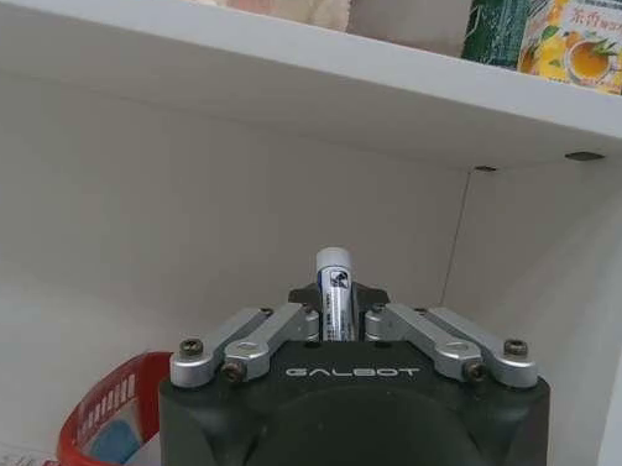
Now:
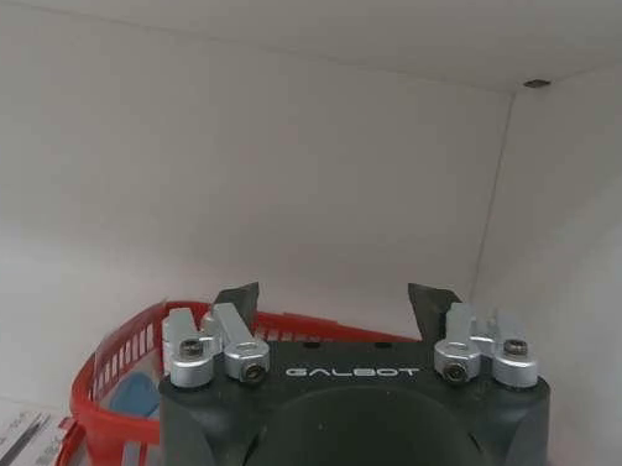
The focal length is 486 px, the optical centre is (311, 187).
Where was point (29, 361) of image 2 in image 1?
[16, 404]
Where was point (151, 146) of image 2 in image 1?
[143, 207]
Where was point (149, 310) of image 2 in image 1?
[132, 361]
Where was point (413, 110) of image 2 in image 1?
[380, 184]
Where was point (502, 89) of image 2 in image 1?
[460, 168]
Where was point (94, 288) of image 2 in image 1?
[82, 336]
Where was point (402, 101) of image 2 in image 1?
[371, 176]
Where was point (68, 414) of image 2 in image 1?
[53, 458]
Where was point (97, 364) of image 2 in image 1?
[81, 412]
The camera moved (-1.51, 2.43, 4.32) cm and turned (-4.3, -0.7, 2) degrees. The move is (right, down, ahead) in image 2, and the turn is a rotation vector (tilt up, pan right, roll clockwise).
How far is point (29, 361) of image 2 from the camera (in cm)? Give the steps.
Match in image 1: (16, 404)
Lens distortion: small
With the camera's turn undone = (16, 404) rotated by (4.3, 0.7, -2) degrees = (40, 370)
Disparity in x = 40 - 29 = 11 px
Pixels from centre = 40 - 311 = -271 px
Depth = (focal length * move right - pixels from centre * move ahead) / disparity = (486 * (-1.51) - (-271) * 4.32) / 11 = (-733.86 - (-1170.72)) / 11 = 436.86 / 11 = 39.7 cm
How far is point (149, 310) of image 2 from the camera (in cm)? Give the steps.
Match in image 1: (132, 361)
Lens distortion: small
With the camera's turn undone = (132, 361) rotated by (4.3, 0.7, -2) degrees = (148, 326)
Disparity in y = 326 - 310 = 16 px
Pixels from centre = 326 - 187 = 139 px
Depth = (focal length * move down - pixels from centre * move ahead) / disparity = (486 * 2.43 - 139 * 4.32) / 16 = (1180.98 - 600.48) / 16 = 580.5 / 16 = 36.3 cm
